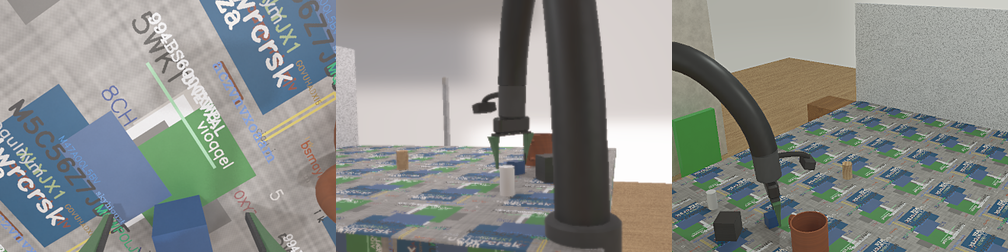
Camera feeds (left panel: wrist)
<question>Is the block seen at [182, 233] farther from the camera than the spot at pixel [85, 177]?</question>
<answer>No</answer>
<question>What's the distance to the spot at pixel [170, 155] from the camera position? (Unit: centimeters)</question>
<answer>Approximately 15.2 centimeters</answer>
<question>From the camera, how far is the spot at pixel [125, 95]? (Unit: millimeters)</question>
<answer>Approximately 142 millimeters</answer>
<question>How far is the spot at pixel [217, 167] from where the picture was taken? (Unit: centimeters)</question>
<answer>Approximately 15.4 centimeters</answer>
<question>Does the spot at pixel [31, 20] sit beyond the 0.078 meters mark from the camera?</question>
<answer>Yes</answer>
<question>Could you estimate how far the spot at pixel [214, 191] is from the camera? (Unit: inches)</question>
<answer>Approximately 6.2 inches</answer>
